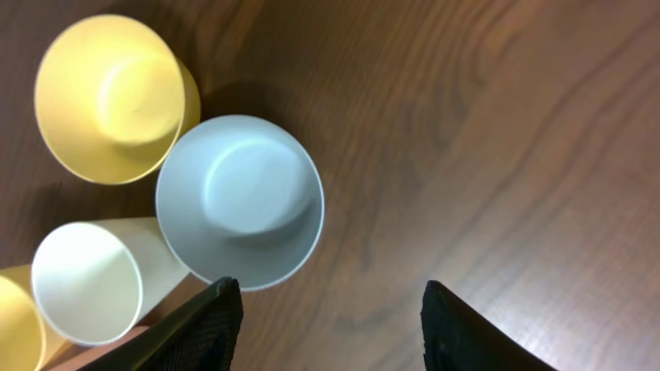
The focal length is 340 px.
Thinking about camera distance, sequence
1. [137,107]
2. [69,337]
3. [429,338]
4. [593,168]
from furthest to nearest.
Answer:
1. [137,107]
2. [593,168]
3. [69,337]
4. [429,338]

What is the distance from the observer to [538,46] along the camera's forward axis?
234mm

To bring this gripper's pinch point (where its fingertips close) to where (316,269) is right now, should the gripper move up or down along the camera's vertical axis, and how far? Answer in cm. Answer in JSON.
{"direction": "down", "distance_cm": 3.4}

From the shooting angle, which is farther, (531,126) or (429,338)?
(531,126)

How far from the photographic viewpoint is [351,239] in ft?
0.864

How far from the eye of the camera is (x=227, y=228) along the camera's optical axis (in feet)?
0.908

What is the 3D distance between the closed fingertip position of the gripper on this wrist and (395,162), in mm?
175

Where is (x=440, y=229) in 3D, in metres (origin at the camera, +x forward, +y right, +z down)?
(0.253, 0.086, 0.034)

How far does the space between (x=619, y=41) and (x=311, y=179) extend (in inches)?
9.19

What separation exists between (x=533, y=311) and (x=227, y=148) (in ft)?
0.871

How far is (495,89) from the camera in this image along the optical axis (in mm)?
240

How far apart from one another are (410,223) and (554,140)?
117 mm

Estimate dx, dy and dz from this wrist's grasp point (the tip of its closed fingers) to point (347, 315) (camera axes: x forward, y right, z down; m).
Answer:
(0.173, 0.016, 0.071)

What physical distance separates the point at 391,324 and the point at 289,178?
14.1 centimetres

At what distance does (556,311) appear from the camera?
0.804 feet

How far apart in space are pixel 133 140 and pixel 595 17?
0.362 meters

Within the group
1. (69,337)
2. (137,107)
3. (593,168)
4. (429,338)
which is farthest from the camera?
(137,107)

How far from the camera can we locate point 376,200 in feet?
0.847

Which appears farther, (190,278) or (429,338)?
(190,278)

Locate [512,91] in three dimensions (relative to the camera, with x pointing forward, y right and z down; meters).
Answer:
(0.238, 0.133, -0.067)

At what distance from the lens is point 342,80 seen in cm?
25.6

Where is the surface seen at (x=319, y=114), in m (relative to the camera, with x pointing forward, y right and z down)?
(0.260, -0.006, -0.054)

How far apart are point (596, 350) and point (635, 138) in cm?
15.5

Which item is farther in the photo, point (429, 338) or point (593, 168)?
point (593, 168)

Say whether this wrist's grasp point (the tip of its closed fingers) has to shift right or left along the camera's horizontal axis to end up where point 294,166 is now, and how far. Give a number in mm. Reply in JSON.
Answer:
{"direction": "left", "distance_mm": 26}

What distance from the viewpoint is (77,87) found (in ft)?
0.867

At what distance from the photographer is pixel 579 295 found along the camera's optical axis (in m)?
0.242
